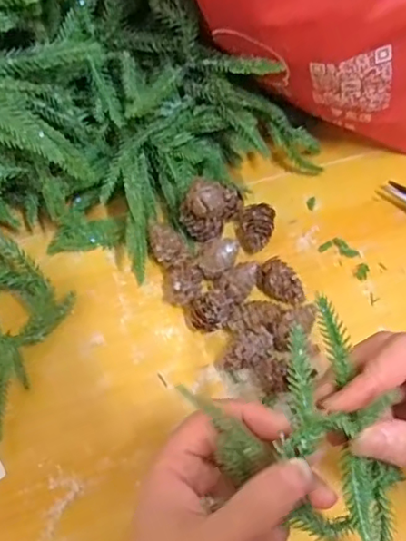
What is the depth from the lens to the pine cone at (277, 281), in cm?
38.2
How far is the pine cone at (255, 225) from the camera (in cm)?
39.7
